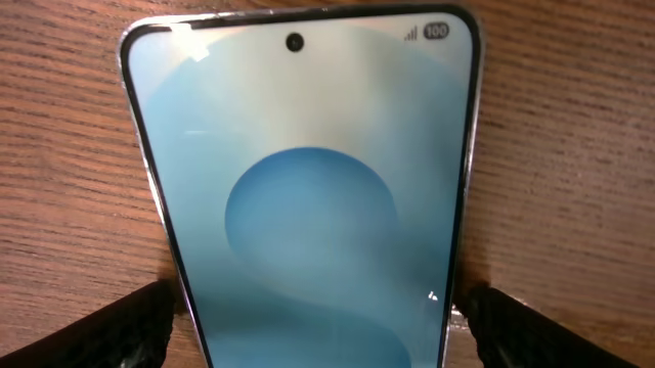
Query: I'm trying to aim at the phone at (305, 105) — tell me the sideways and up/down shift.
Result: left 0.4 cm, then up 5.7 cm
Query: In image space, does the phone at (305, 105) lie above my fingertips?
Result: yes
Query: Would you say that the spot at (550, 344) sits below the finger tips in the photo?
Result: yes
